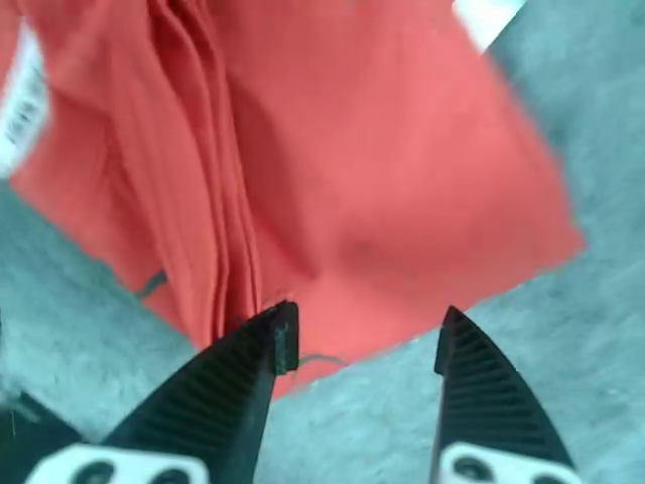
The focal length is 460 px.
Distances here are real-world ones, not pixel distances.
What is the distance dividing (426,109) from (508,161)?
1.27 inches

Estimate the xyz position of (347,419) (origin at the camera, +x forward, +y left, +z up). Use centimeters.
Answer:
(22.2, -1.4, -8.9)

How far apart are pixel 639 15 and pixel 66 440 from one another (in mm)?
290

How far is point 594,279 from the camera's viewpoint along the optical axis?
0.171 meters

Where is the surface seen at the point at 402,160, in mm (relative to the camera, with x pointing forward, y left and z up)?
(151, -28, 25)

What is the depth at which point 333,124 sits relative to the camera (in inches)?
5.70

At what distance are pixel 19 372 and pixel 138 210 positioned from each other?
0.397 feet

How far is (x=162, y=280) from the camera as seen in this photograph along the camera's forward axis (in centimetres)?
16.9

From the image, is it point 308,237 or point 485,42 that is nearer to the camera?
point 485,42

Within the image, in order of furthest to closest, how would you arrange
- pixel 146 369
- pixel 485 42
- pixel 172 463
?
pixel 146 369 → pixel 485 42 → pixel 172 463

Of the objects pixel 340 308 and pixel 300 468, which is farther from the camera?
pixel 300 468

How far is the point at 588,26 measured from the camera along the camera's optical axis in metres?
0.127

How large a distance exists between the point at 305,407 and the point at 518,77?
166 mm

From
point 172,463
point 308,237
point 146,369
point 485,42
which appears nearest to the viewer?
point 172,463

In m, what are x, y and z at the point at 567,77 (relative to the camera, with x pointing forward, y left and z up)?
(0.134, -0.073, 0.046)

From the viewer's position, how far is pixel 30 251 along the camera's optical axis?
0.176 meters

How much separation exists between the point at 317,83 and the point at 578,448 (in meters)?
0.216

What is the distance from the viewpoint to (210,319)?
16.4 centimetres

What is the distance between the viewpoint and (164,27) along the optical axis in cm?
12.2

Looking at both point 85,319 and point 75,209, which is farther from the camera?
point 85,319

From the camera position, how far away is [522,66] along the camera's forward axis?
0.435 feet

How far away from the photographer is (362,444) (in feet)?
0.764

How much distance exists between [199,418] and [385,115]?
4.00 inches
